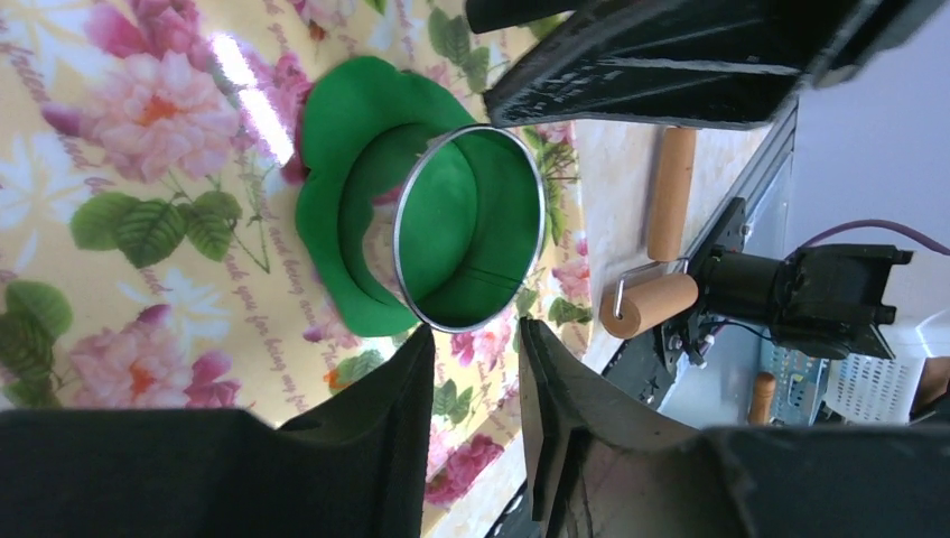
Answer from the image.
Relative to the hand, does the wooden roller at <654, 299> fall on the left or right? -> Pretty sure it's right.
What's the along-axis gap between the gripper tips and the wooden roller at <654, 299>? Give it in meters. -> 0.116 meters forward.
